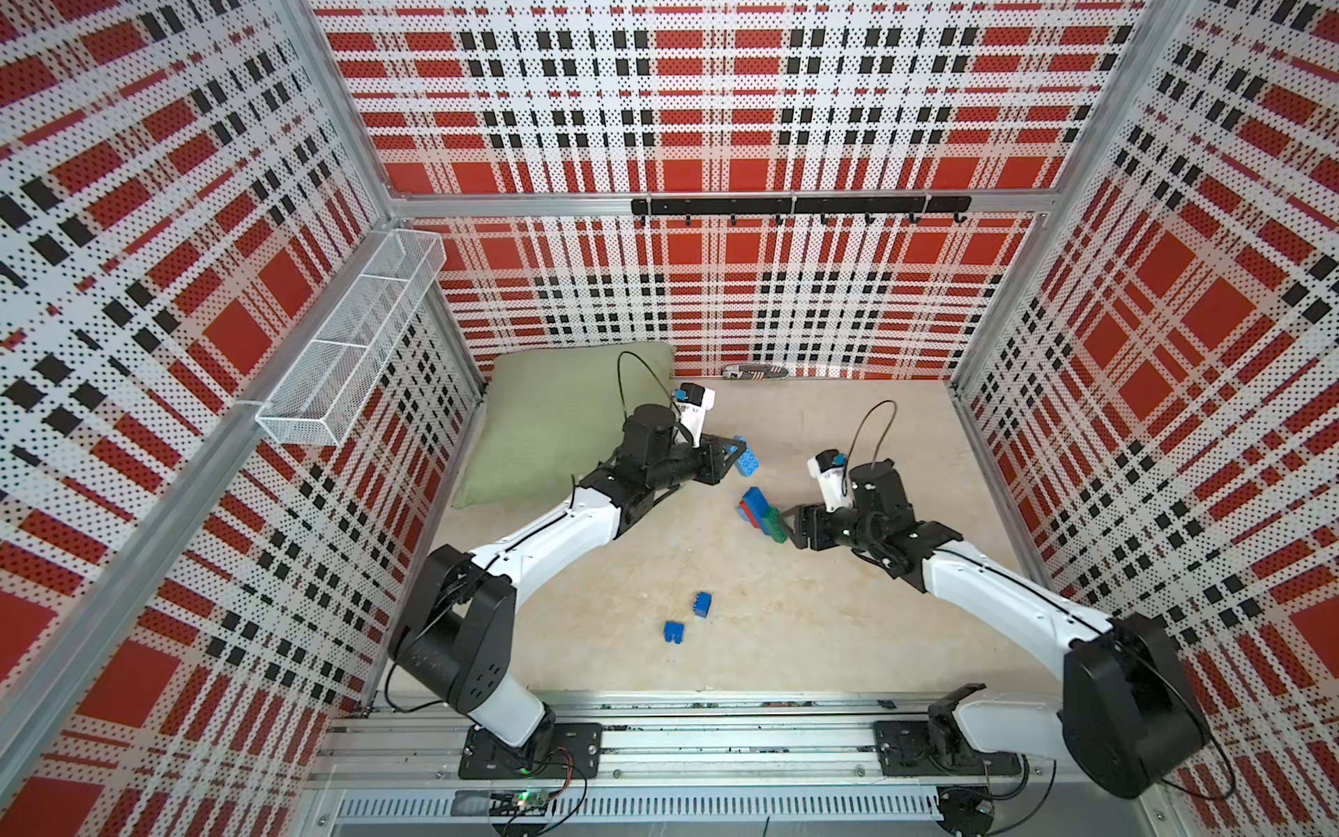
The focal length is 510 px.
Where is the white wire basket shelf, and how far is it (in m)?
(321, 391), 0.706 m
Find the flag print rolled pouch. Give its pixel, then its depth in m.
(736, 370), 1.232 m
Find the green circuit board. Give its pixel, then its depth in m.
(504, 801), 0.731 m
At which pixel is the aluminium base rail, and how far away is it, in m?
(666, 766), 0.741 m
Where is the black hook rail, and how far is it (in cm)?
(641, 206), 89.5 cm
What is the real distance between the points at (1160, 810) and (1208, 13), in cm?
107.0
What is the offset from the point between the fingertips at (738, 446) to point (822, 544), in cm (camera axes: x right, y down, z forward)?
12.2, 14.4, -6.4
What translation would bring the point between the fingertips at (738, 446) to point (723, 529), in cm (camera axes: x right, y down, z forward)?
-1.6, 16.6, 16.2
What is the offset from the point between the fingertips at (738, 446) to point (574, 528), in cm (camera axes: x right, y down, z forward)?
-19.9, 8.1, -27.3
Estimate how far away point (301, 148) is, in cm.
74.0
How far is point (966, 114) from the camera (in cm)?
82.2
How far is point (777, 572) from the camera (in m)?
0.933
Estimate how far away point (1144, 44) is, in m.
0.730
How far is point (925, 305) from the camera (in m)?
1.124
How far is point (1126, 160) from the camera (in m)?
0.798
